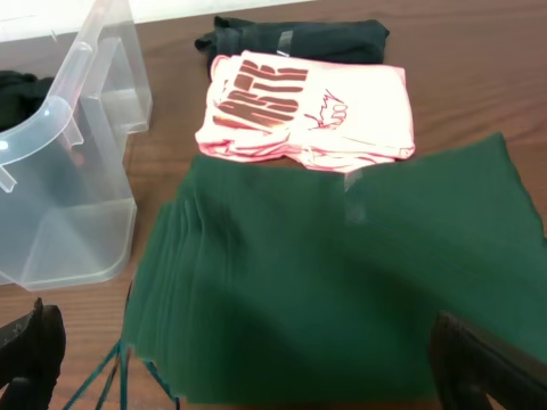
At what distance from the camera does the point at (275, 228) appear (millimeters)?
I'd say 232mm.
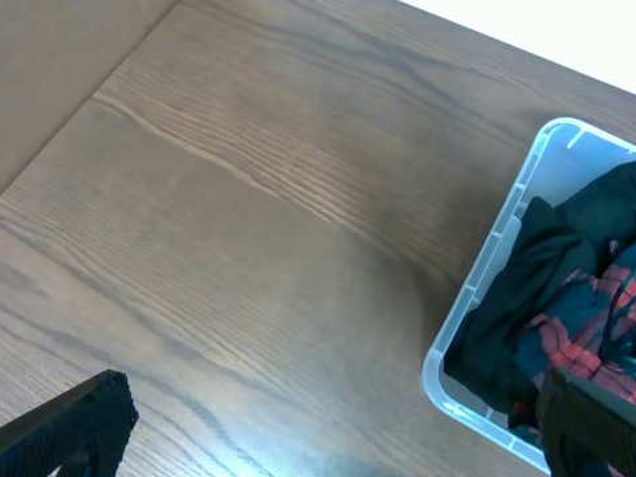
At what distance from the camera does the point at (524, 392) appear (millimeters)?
I'd say 314mm.
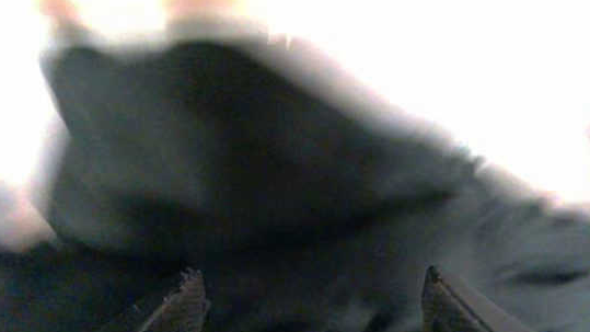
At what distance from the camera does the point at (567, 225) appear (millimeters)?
I'd say 238mm.
